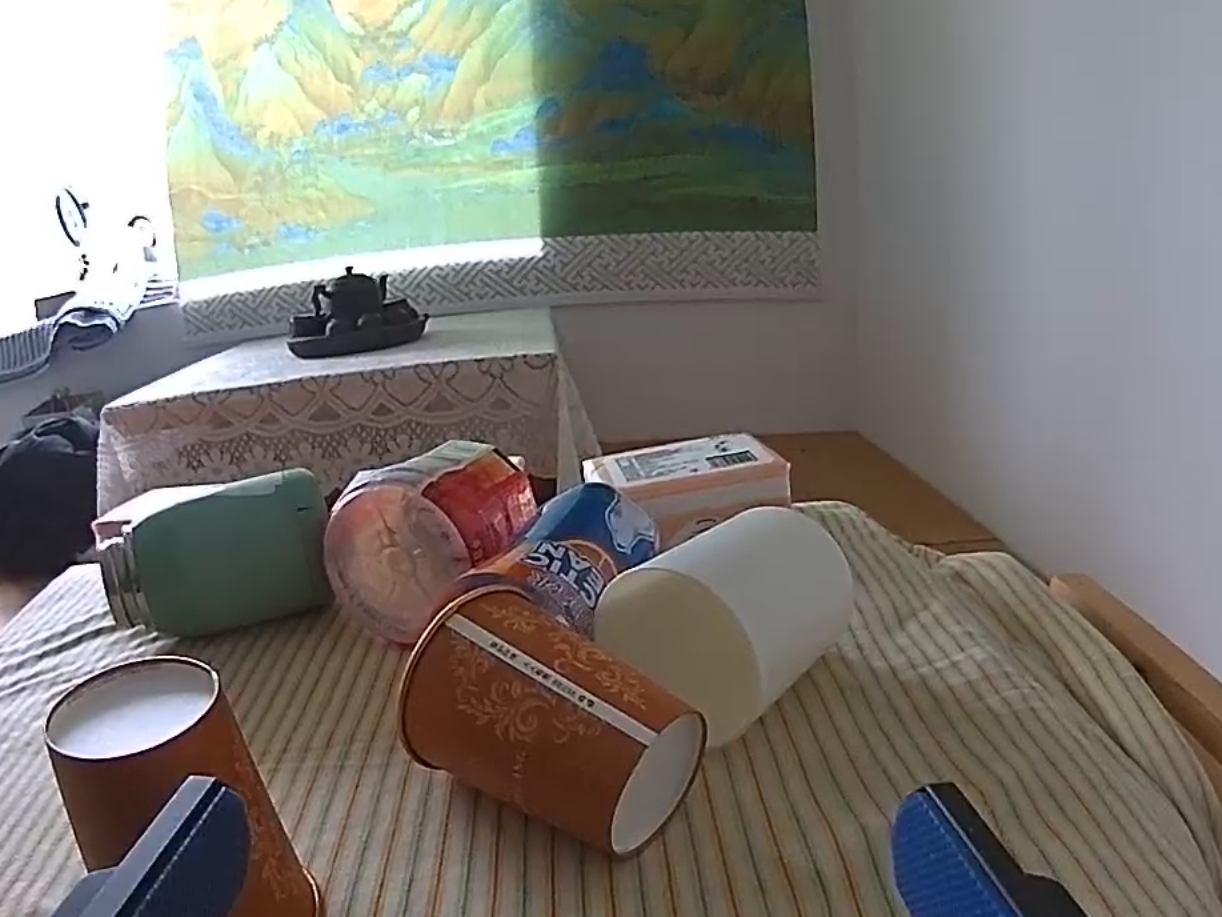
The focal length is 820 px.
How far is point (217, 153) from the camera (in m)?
1.588
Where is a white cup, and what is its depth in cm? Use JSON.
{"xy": [732, 617], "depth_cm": 27.8}
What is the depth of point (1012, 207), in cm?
108.4
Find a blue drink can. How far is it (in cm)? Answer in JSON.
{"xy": [579, 557], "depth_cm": 34.8}
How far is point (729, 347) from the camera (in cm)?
182.0
